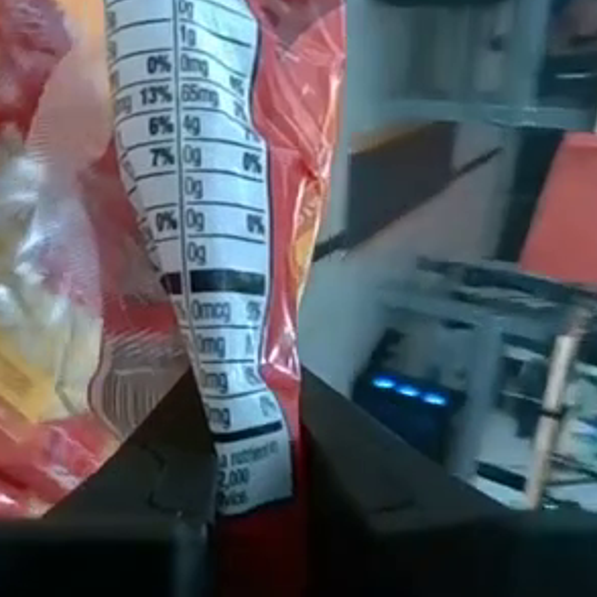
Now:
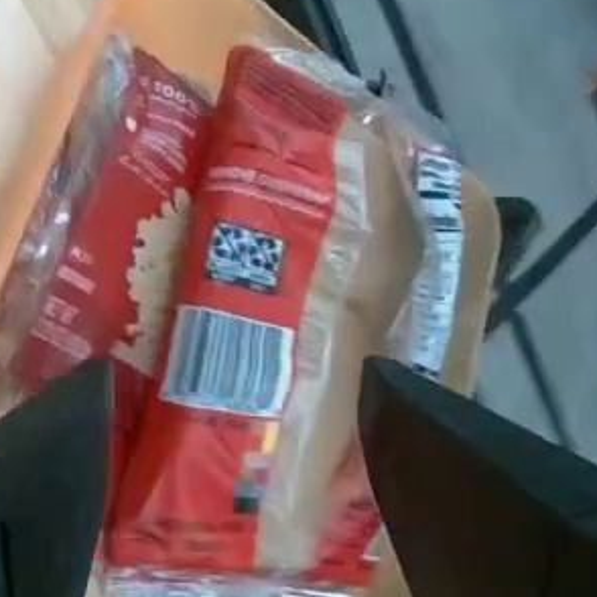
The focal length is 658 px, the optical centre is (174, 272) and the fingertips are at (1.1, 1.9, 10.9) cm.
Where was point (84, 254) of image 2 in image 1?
out of view
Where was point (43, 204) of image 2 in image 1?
out of view
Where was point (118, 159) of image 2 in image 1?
out of view
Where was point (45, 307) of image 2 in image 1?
out of view
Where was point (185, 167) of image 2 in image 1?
[24, 101]
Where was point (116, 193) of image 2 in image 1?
out of view
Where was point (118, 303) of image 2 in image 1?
out of view
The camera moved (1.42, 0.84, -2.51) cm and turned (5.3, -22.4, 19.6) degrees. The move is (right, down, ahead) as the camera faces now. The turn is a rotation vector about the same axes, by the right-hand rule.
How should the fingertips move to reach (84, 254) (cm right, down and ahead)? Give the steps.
In image 1: out of view, so can't triangulate
Depth by eye ≈ 17.0 cm
Right of the camera = (x - centre x) × depth / focal length = (84 - 174) × 17.0 / 658 = -2.3 cm
Down from the camera = (y - centre y) × depth / focal length = (254 - 272) × 17.0 / 658 = -0.5 cm
From the fingertips = (right, down, depth) - fingertips = (-2.3, -0.5, 17.0) - (1.1, 1.9, 10.9) = (-3.4, -2.4, 6.1) cm
Would the fingertips close on that exact spot? no
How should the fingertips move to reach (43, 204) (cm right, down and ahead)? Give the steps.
In image 1: out of view, so can't triangulate
Depth by eye ≈ 16.5 cm
Right of the camera = (x - centre x) × depth / focal length = (43 - 174) × 16.5 / 658 = -3.3 cm
Down from the camera = (y - centre y) × depth / focal length = (204 - 272) × 16.5 / 658 = -1.7 cm
From the fingertips = (right, down, depth) - fingertips = (-3.3, -1.7, 16.5) - (1.1, 1.9, 10.9) = (-4.4, -3.6, 5.6) cm
Would the fingertips close on that exact spot? no
